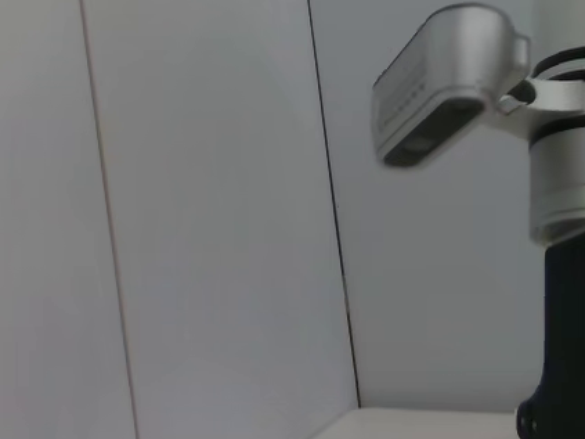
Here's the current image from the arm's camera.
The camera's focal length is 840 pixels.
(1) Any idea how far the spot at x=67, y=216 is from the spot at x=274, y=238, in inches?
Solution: The distance is about 11.3 inches.
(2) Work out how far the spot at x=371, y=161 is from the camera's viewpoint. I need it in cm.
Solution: Around 93.9 centimetres.
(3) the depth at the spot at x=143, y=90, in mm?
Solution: Around 674 millimetres.
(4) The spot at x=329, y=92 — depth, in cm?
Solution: 94.6 centimetres, roughly.
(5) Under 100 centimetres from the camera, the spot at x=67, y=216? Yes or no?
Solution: yes
